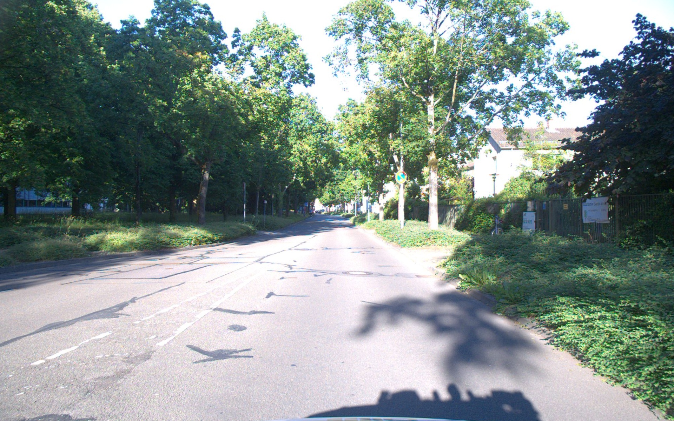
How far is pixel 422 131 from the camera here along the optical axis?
24.4 m

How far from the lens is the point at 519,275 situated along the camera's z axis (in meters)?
10.5

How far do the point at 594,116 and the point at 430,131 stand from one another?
10.8 m

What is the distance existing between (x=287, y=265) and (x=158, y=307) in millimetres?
6786

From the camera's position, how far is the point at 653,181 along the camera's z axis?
16.4 metres

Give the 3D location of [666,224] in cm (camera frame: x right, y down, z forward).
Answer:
(795, 40, 1392)

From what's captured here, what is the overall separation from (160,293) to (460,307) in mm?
5287

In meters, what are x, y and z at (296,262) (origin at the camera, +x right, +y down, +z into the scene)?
(-1.33, 1.53, 16.53)

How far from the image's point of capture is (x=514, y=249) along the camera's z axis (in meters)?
12.8

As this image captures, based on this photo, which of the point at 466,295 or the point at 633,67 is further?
the point at 633,67

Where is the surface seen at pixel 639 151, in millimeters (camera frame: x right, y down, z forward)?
(7136, -1277, 13615)

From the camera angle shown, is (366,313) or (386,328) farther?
(366,313)

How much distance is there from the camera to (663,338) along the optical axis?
16.4 feet

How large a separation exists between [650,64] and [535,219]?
8.13 metres

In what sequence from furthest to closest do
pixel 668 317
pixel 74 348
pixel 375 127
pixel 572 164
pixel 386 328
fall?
pixel 375 127, pixel 572 164, pixel 386 328, pixel 74 348, pixel 668 317

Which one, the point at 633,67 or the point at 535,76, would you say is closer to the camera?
the point at 633,67

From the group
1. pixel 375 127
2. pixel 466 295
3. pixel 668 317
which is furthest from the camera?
pixel 375 127

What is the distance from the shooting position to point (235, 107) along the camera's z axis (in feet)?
87.8

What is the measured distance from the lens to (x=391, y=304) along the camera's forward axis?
9.32 metres

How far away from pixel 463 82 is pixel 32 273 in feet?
57.6

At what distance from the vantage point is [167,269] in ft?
47.4

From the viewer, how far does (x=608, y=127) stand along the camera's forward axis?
14846mm

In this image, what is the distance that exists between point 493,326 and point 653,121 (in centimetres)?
1002
